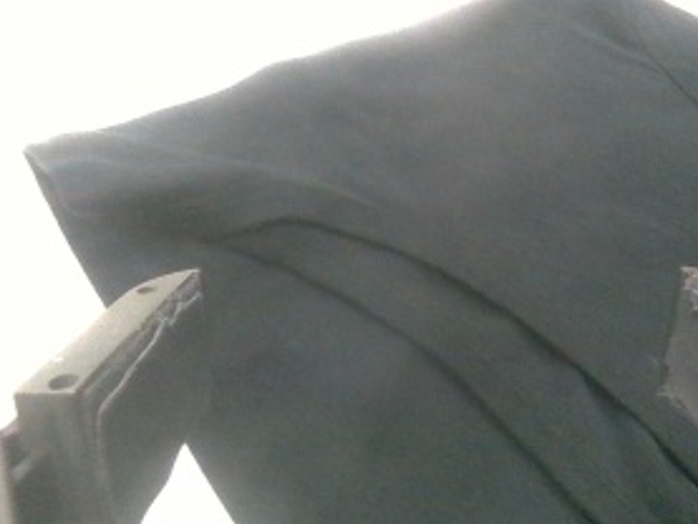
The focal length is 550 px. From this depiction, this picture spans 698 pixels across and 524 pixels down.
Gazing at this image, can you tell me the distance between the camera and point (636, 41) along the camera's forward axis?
0.313 metres

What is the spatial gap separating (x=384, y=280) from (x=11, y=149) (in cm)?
17.6

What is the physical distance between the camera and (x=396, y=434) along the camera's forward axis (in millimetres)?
163

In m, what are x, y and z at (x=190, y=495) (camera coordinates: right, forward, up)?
(-0.044, 0.153, -0.064)

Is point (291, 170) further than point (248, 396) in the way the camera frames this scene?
Yes

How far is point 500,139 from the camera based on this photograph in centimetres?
25.3

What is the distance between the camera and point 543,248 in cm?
21.0

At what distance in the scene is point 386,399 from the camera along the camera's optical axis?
17.0cm

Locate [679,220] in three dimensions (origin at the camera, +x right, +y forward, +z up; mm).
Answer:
(138, 220, 17)

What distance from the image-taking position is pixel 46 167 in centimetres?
23.9

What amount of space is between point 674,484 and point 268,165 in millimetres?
189

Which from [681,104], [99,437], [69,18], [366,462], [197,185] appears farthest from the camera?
[69,18]

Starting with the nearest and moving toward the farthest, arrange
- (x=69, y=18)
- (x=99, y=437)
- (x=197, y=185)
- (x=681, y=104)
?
(x=99, y=437) < (x=197, y=185) < (x=681, y=104) < (x=69, y=18)

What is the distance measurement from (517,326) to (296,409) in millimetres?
80

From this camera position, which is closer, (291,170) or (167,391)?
(167,391)

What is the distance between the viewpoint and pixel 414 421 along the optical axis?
0.166 m

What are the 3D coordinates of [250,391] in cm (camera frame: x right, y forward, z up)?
(-3.0, 17.2, -4.1)

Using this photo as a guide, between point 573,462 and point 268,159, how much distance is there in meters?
0.169

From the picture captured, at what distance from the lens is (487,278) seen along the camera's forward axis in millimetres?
200

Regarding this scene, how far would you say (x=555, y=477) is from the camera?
0.504 feet

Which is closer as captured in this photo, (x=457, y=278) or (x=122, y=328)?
(x=122, y=328)

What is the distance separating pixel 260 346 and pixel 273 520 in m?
0.055

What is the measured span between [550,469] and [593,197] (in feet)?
0.405
